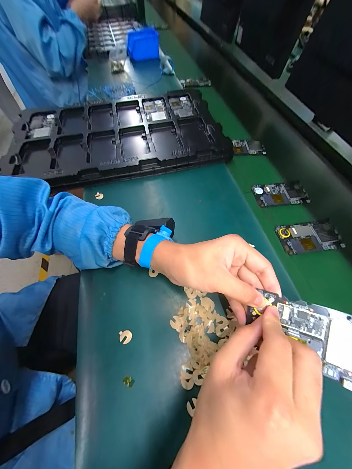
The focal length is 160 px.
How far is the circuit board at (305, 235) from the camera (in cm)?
33.8
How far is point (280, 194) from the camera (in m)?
0.393
